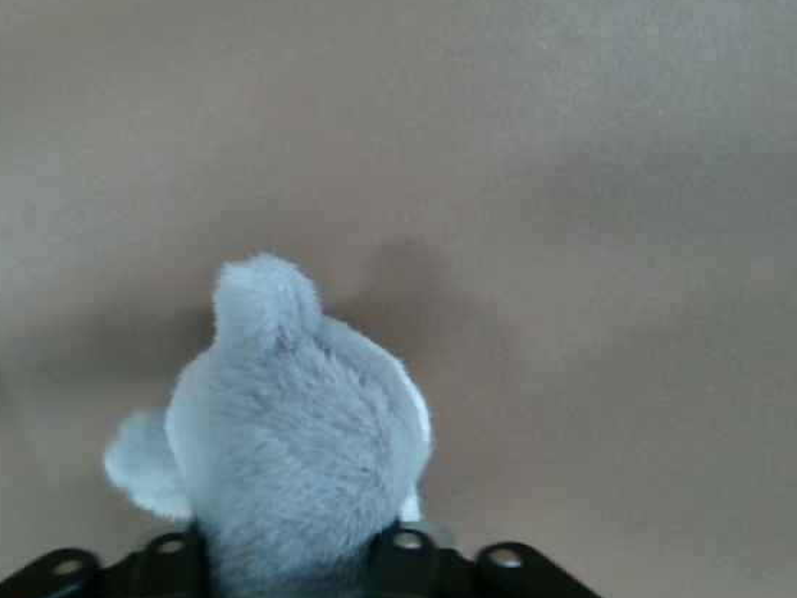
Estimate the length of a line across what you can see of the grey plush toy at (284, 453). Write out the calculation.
Real size ≈ 6.3 cm
Edges: (210, 568), (362, 335)
Apparent size = √((362 − 210)² + (568 − 335)²) = 278 px
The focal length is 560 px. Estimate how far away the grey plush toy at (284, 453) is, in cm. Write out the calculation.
Depth = focal length × real size ÷ apparent size = 560 × 6.3 ÷ 278 = 12.7 cm
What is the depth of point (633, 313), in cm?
18.6
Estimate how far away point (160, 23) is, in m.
0.192
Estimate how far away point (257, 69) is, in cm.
19.0
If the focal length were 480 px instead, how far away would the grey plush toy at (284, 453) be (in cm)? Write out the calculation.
Depth = focal length × real size ÷ apparent size = 480 × 6.3 ÷ 278 = 10.9 cm
